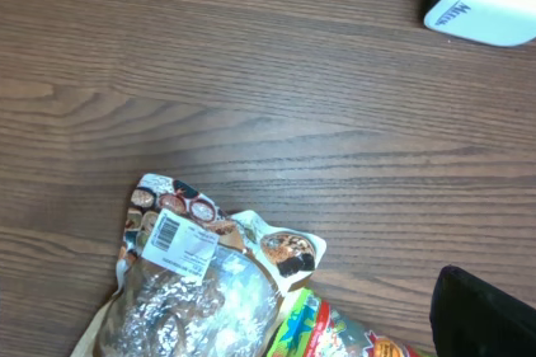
Q1. Let me know whether the white barcode sticker exceeds 30 millimetres in width. Reply YES or NO.
A1. YES

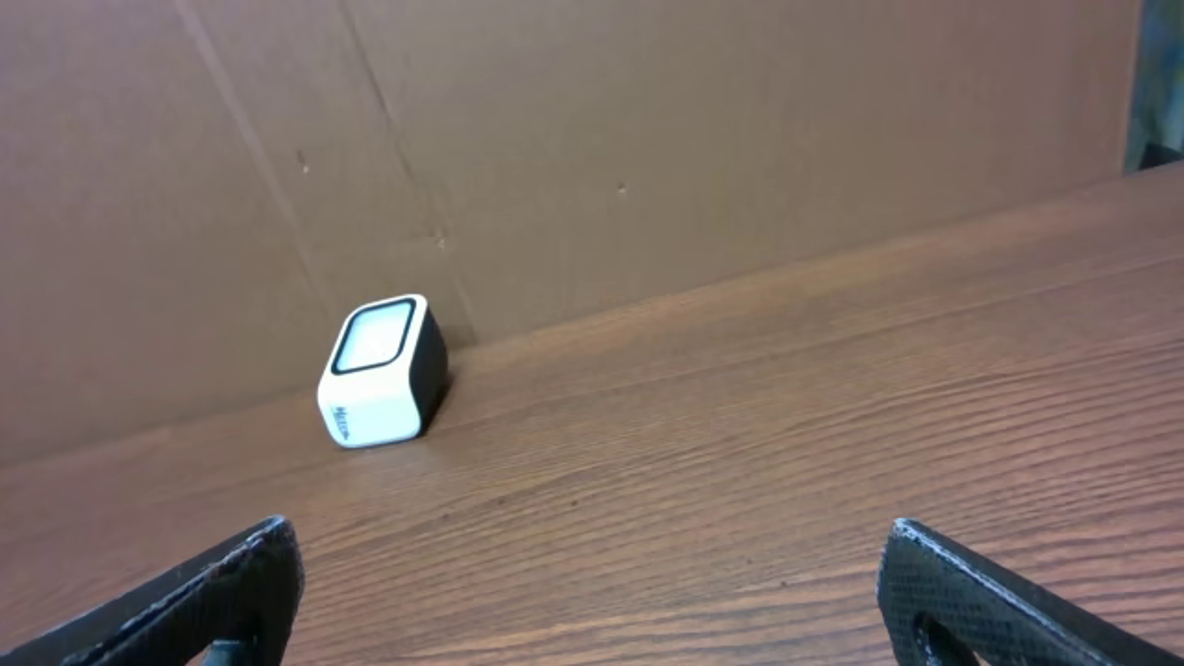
Q2. Let me know whether the white barcode scanner exceeds 55 millimetres in width. Reply YES or NO.
A2. YES

